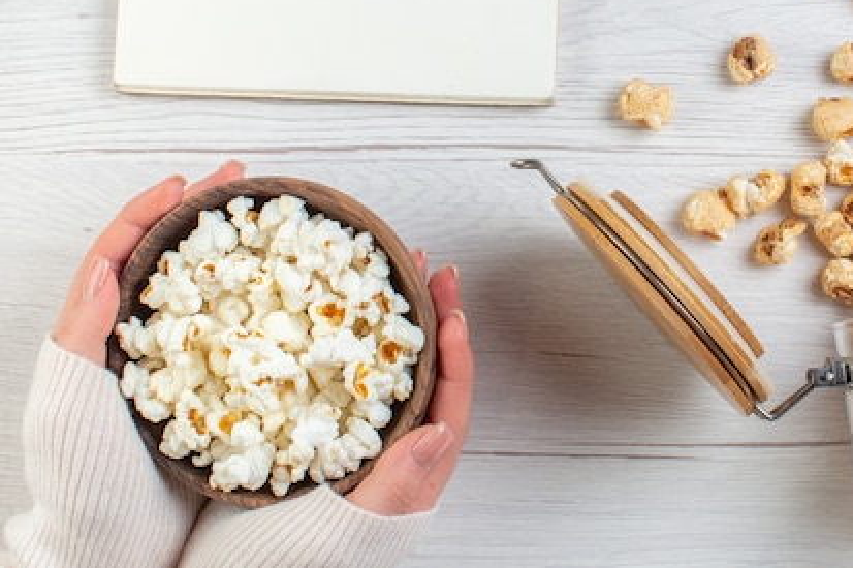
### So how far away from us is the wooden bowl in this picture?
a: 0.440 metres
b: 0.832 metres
b: 0.832 metres

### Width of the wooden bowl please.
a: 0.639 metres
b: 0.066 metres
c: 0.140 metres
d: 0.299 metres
c: 0.140 metres

